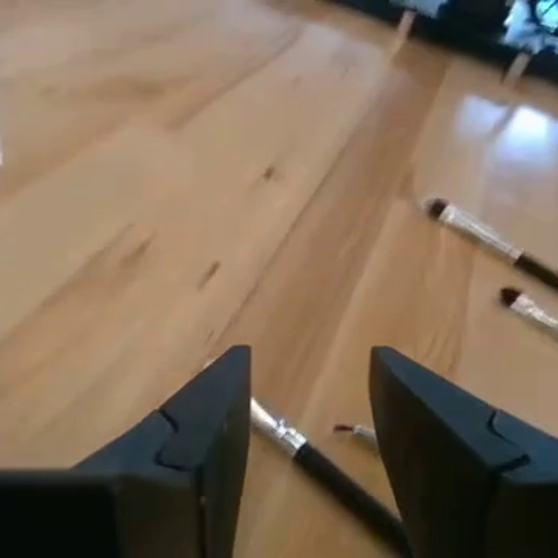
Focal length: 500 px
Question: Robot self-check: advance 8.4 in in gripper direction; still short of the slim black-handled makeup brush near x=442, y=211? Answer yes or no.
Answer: No

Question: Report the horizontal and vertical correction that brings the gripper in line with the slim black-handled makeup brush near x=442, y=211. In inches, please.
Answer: Right: 2.9 in and up: 0.2 in

